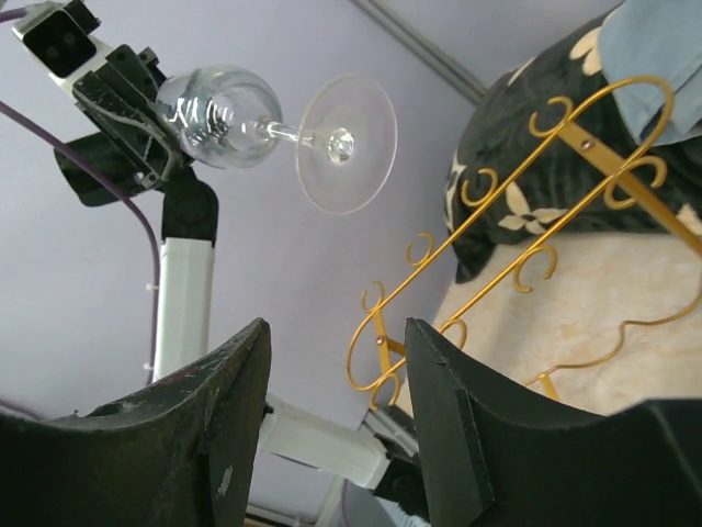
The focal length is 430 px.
the spot at pixel (494, 509) depth from viewpoint (millimeters):
69
the spot at pixel (612, 344)-the spot at pixel (184, 258) closer to camera:
spot at pixel (184, 258)
the spot at pixel (244, 355) vs the spot at pixel (657, 154) nearer camera:
spot at pixel (244, 355)
